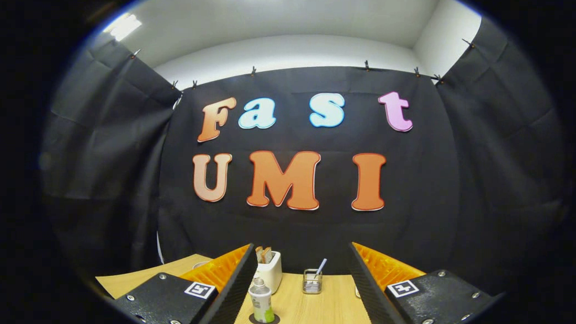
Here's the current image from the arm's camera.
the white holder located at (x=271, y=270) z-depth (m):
0.507
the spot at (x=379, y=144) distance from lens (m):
0.765
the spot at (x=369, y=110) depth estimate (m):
0.836
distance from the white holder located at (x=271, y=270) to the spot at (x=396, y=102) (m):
1.083
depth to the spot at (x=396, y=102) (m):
0.820
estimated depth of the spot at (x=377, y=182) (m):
0.717
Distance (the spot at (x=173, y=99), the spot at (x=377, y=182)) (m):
1.657
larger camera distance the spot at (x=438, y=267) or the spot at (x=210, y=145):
spot at (x=210, y=145)
